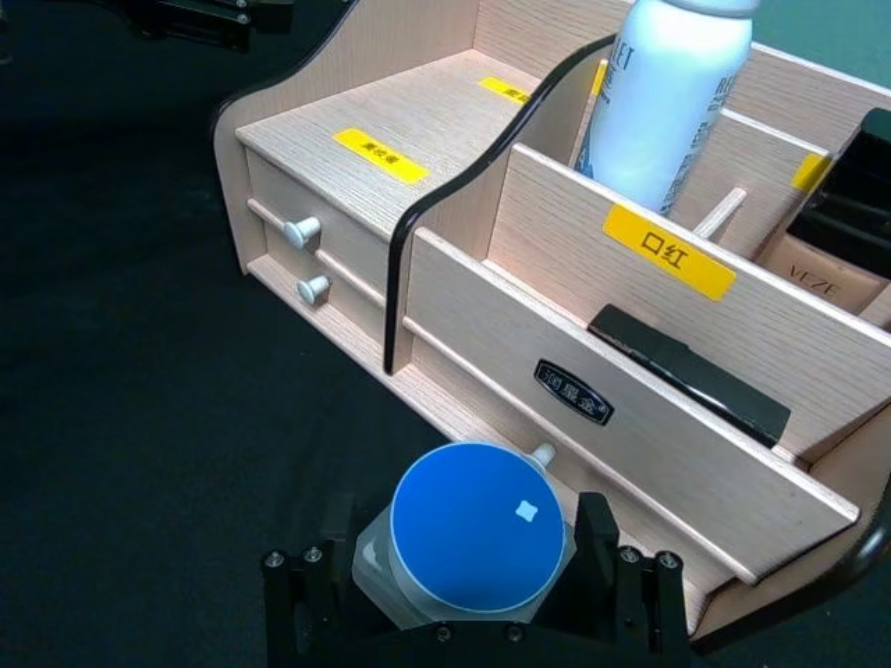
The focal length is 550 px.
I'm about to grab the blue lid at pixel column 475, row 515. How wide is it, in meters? 0.053
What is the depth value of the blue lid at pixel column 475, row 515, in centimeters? 17.0
